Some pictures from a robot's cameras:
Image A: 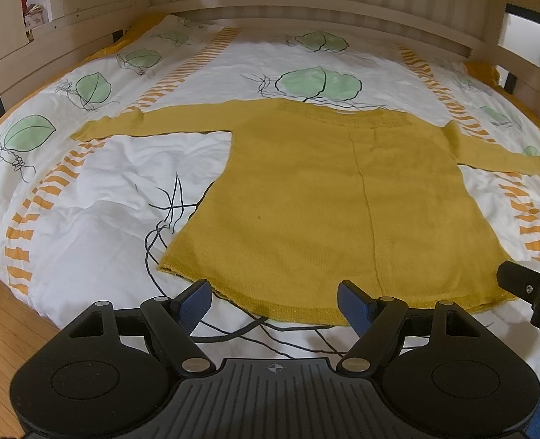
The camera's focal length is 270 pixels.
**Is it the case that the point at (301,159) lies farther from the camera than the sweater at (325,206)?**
yes

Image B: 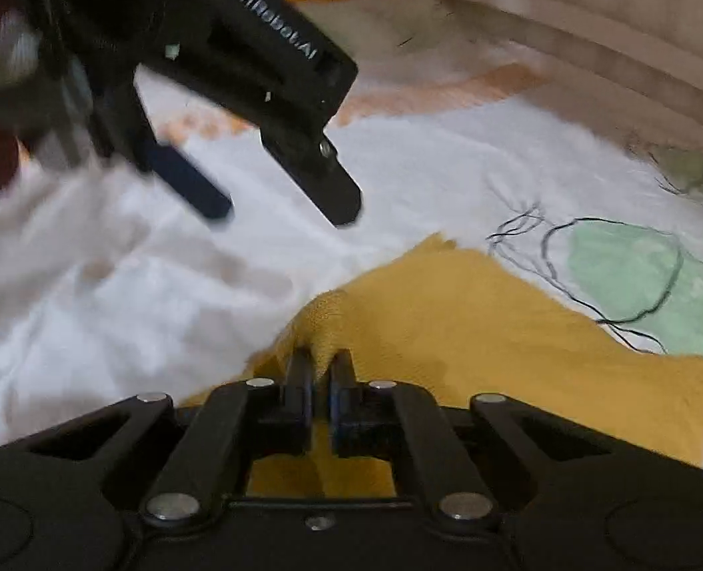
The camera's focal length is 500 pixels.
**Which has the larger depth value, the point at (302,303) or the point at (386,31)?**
point at (386,31)

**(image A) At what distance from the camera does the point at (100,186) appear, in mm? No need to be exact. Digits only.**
334

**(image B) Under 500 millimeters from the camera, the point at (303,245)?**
yes

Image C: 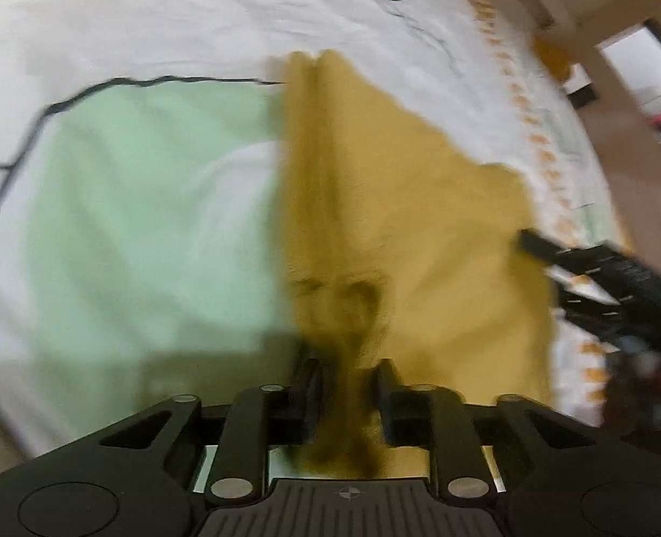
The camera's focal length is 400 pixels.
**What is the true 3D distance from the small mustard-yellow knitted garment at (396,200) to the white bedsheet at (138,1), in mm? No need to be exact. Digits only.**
168

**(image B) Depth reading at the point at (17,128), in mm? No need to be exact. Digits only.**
110

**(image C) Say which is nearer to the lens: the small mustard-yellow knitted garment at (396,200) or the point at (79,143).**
point at (79,143)

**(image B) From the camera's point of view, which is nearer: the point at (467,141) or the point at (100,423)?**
point at (100,423)

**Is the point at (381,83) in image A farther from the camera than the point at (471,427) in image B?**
yes

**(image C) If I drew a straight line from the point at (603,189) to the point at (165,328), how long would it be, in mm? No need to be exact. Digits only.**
951

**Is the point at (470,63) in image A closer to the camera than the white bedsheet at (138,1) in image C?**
no

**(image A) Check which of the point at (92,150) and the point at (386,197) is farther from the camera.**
point at (92,150)

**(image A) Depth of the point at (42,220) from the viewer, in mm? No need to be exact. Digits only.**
288

